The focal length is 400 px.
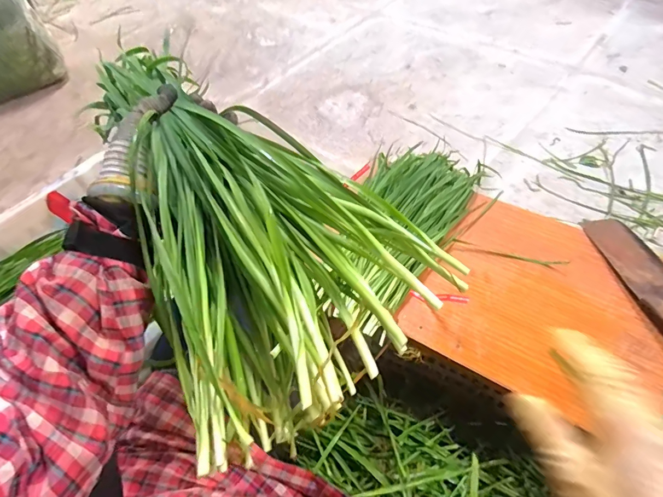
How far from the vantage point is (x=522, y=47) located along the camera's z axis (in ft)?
5.864

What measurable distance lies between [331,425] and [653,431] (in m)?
0.582

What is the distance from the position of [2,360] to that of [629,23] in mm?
2544

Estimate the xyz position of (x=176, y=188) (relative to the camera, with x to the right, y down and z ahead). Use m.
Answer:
(-0.132, -0.051, 0.338)

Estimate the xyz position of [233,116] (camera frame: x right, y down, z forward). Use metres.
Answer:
(-0.101, -0.136, 0.408)

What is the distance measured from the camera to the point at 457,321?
64.8cm

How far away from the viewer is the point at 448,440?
0.684 metres

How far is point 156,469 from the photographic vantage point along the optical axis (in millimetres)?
398

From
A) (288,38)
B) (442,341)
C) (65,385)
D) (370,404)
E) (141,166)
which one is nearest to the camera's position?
(65,385)

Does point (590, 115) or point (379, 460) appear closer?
point (379, 460)

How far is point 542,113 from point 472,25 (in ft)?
2.442

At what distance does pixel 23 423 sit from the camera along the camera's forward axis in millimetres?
275

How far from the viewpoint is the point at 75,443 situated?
0.287m

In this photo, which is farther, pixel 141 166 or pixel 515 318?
pixel 515 318

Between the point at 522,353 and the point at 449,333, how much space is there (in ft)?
0.356

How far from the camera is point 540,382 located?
1.859ft

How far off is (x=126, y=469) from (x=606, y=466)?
0.409m

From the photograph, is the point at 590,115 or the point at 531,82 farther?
the point at 531,82

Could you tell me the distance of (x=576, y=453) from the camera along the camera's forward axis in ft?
0.805

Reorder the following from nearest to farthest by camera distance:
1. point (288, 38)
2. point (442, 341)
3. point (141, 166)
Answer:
point (141, 166) → point (442, 341) → point (288, 38)

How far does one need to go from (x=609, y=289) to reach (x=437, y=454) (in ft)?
1.303

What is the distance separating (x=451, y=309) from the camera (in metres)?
0.660

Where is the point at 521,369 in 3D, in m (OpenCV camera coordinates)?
(0.281, 0.179, 0.588)
